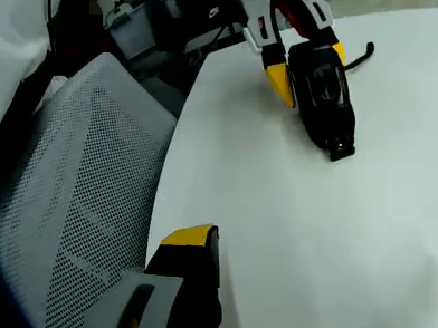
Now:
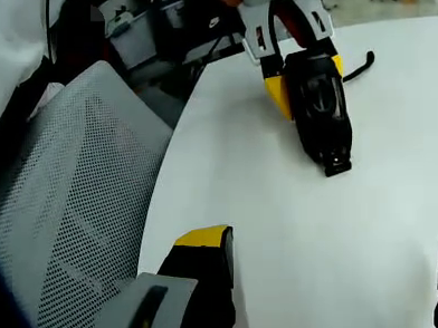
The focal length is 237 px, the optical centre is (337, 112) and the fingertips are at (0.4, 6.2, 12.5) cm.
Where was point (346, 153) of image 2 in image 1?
[350, 138]
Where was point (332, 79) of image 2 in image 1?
[336, 69]
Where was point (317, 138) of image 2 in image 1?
[321, 126]
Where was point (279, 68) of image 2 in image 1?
[281, 57]
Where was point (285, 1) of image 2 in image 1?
out of view
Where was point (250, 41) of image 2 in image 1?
[253, 31]
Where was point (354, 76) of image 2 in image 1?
[355, 65]
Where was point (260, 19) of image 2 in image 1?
[263, 9]
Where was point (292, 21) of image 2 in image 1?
[292, 12]
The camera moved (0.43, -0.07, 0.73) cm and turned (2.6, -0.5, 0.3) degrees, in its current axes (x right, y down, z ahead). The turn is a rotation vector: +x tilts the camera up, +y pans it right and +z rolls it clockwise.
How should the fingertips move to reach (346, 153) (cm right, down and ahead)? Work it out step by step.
Match in image 1: (350, 138)
Lens distortion: small
With the camera's turn undone = (350, 138) rotated by (-2.6, 0.5, -0.3) degrees = (352, 149)
Shift in x = 352 − 346 = 6 px, too small to triangulate
Estimated depth ≈ 20.0 cm
Right of the camera = (x − centre x) × depth ÷ focal length = (346 − 337) × 20.0 ÷ 237 = 0.8 cm
Down from the camera = (y − centre y) × depth ÷ focal length = (153 − 112) × 20.0 ÷ 237 = 3.5 cm
Offset = (right, down, depth) − fingertips = (0.8, 3.5, 20.0) − (0.4, 6.2, 12.5) = (0.4, -2.7, 7.5) cm
Between the fingers? no
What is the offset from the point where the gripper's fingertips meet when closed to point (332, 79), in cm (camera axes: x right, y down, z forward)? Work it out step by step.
Match in image 1: (336, 69)
Lens distortion: small
With the camera's turn undone = (336, 69) rotated by (-2.6, 0.5, -0.3) degrees = (338, 80)
Shift in x = 338 − 332 = 6 px, too small to triangulate
Estimated depth ≈ 19.5 cm
Right of the camera = (x − centre x) × depth ÷ focal length = (332 − 337) × 19.5 ÷ 237 = -0.4 cm
Down from the camera = (y − centre y) × depth ÷ focal length = (79 − 112) × 19.5 ÷ 237 = -2.7 cm
Offset = (right, down, depth) − fingertips = (-0.4, -2.7, 19.5) − (0.4, 6.2, 12.5) = (-0.8, -8.9, 7.0) cm
Between the fingers? no
